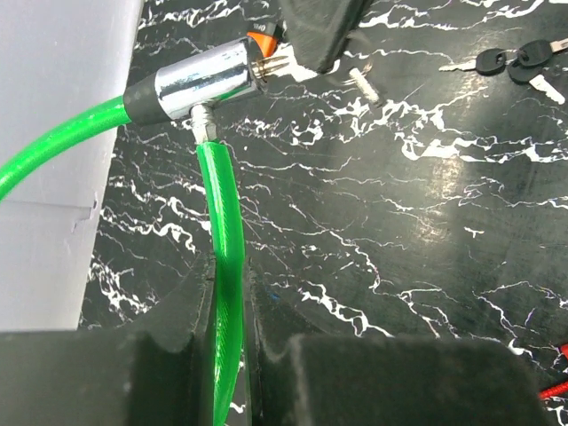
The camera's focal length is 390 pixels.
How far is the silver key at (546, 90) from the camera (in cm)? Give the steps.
Real size: about 3.1 cm
Endpoints: (534, 77), (560, 104)
Apparent size = sqrt((560 - 534)^2 + (104 - 77)^2) = 37 px
Distance from the camera = focal length * real size / apparent size = 390 * 3.1 / 37 = 32.7 cm
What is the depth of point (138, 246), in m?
0.632
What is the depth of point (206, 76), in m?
0.134
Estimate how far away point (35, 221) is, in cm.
63.7
